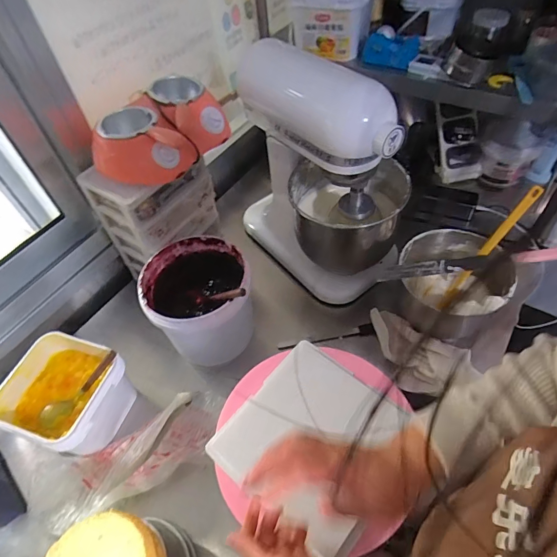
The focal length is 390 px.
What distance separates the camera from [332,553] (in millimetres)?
467

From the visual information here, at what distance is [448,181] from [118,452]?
0.964 m

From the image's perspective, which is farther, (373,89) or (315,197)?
(315,197)

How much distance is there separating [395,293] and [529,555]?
23.75 inches

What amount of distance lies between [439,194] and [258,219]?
1.447ft

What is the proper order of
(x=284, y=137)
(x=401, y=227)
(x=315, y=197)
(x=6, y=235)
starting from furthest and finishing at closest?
1. (x=6, y=235)
2. (x=401, y=227)
3. (x=315, y=197)
4. (x=284, y=137)

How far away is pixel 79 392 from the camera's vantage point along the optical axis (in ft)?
2.199

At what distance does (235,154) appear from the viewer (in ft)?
3.611

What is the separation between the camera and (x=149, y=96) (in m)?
0.691

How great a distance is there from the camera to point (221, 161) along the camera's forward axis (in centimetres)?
111.4

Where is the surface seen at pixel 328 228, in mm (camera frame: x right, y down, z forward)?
(87, -88, 685)

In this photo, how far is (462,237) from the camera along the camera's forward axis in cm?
77.3

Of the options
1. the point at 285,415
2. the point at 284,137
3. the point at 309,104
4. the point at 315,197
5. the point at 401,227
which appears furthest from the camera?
the point at 401,227

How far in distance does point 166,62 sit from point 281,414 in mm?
734

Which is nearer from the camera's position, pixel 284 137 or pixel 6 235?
pixel 284 137

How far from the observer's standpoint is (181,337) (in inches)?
27.32

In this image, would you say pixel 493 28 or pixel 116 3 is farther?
pixel 493 28

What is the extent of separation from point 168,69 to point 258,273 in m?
0.497

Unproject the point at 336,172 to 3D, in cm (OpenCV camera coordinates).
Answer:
(9.7, -17.9, 65.9)

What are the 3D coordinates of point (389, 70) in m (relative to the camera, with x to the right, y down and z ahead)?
(0.241, -0.450, 0.845)

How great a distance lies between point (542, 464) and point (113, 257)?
0.841m

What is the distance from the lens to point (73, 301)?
859 mm

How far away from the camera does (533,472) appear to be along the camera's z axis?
300 millimetres
